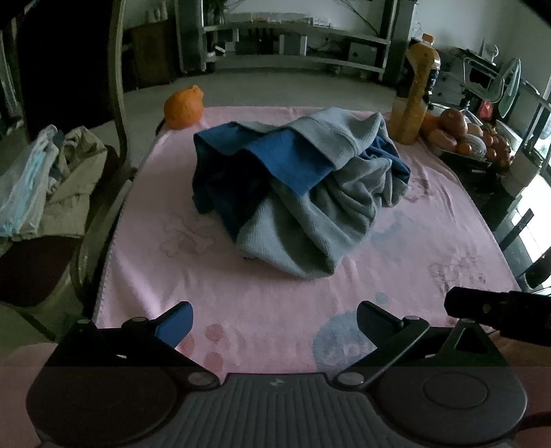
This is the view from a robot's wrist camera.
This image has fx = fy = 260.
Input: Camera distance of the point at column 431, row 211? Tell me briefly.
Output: In camera coordinates, the point at column 431, row 211 has a depth of 416 mm.
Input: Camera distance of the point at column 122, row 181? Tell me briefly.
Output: In camera coordinates, the point at column 122, row 181 has a depth of 430 mm.
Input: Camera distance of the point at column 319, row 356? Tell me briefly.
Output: In camera coordinates, the point at column 319, row 356 has a depth of 263 mm.
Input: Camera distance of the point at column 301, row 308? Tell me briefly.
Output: In camera coordinates, the point at column 301, row 308 has a depth of 299 mm.
